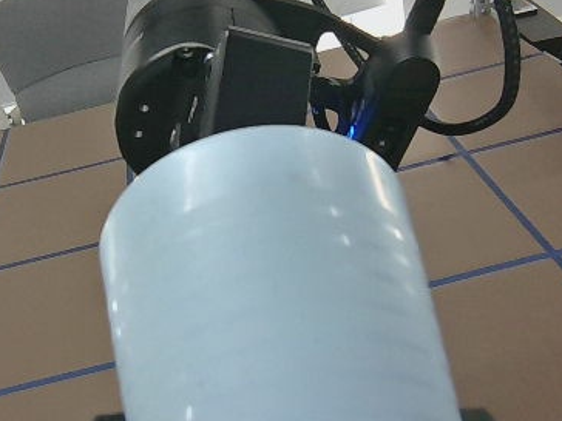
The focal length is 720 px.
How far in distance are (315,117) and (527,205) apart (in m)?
0.631

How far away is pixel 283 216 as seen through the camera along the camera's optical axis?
134 millimetres

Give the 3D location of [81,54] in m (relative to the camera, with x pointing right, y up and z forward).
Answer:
(-0.559, 0.437, 1.969)

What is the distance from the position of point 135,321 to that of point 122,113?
0.140 meters

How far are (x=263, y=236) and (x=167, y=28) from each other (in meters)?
0.159

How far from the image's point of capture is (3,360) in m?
0.819

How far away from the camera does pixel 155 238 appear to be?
14.1 centimetres

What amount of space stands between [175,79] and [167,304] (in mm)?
139

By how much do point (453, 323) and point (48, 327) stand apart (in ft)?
1.530

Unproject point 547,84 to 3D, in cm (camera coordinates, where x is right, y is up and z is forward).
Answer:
(41.4, 19.8, 114.0)

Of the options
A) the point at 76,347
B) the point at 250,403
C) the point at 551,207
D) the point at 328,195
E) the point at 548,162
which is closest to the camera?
the point at 250,403

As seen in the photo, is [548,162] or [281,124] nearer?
[281,124]

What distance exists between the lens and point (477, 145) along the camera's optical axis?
1030mm

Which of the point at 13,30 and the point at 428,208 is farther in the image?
the point at 13,30

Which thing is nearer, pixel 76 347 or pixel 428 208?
pixel 76 347

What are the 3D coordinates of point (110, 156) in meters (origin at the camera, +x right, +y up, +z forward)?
(-0.286, 0.091, 1.187)

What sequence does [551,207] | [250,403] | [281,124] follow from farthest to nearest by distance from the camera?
[551,207], [281,124], [250,403]

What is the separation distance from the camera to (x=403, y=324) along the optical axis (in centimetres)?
13.3

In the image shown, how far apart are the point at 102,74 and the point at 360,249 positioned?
1.893 meters

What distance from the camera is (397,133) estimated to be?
0.300 meters

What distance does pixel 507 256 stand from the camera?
0.826 meters

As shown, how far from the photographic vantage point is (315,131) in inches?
5.74

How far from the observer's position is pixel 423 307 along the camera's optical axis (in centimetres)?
14.4
